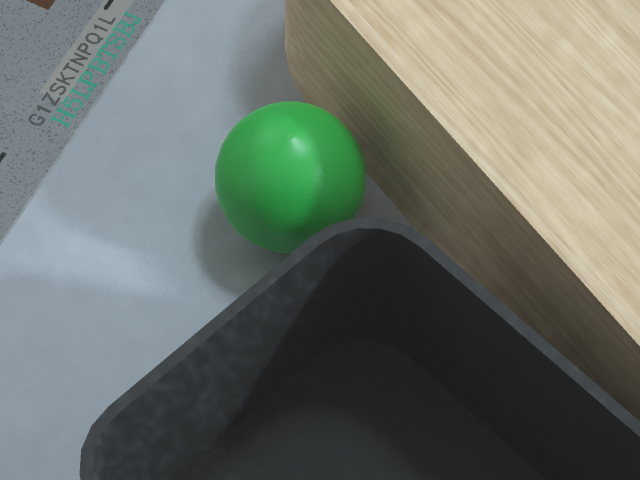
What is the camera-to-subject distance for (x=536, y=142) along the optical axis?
880 millimetres

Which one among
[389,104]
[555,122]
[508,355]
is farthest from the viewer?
[555,122]

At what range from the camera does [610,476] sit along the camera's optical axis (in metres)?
0.763

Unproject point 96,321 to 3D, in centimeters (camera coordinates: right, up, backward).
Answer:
(-8.4, -3.1, -84.2)

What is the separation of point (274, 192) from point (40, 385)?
113 mm

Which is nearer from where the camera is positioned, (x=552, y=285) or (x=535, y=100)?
(x=552, y=285)

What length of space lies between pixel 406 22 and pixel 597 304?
0.649 ft

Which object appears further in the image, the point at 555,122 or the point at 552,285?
the point at 555,122

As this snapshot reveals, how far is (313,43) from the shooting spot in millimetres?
851

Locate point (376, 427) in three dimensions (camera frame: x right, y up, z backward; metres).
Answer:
(0.021, -0.068, -0.817)

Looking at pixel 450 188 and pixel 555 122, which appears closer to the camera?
pixel 450 188

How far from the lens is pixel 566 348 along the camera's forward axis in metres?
0.798

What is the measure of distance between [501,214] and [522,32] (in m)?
0.145

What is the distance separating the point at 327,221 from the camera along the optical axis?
823mm

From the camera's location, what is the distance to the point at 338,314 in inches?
32.04

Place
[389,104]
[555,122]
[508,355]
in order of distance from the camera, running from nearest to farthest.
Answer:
[508,355], [389,104], [555,122]

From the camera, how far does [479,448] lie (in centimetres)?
81.3

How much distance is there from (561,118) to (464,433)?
144 millimetres

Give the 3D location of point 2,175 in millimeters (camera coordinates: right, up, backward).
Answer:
(-267, 54, -1891)

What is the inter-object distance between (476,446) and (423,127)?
0.384 feet

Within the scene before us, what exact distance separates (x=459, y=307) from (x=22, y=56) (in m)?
1.237

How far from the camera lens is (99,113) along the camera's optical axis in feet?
2.917

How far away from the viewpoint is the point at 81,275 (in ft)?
2.794
